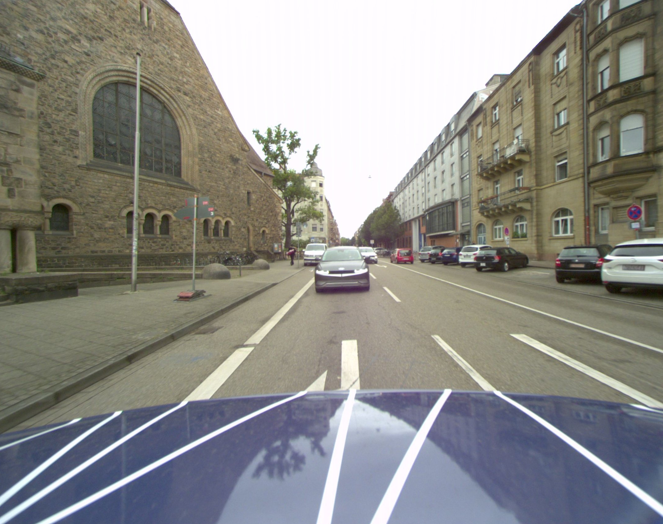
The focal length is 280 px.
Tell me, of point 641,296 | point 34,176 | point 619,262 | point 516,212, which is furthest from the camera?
point 516,212

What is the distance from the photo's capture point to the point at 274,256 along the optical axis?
28137 mm

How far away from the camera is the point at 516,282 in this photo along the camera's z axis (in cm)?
1239

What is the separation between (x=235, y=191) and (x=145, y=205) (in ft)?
25.6

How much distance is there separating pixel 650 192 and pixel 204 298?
1971cm

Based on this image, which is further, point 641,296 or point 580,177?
point 580,177

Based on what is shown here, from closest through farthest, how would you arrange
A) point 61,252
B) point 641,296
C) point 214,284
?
point 641,296
point 214,284
point 61,252

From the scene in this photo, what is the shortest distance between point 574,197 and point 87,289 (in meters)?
24.8

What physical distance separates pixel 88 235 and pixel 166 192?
5.24 m

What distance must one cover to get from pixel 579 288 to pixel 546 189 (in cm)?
1231

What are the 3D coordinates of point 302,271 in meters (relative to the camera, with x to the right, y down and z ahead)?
(-1.94, 0.64, 20.35)

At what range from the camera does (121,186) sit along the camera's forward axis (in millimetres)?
17636

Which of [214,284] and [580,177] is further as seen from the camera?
[580,177]

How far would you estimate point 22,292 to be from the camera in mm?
7742

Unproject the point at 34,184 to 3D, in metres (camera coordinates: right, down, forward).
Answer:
(-8.88, -2.36, 9.14)

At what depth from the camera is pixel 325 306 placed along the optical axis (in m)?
8.21

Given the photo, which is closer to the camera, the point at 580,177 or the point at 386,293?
the point at 386,293

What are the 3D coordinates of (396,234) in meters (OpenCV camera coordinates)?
(15.22, -6.42, 63.53)

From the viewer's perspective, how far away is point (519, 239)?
70.1ft

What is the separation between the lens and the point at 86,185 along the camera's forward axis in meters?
16.2

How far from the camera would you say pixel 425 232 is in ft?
166

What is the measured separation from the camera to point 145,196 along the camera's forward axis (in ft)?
61.6

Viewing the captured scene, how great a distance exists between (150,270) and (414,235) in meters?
51.6
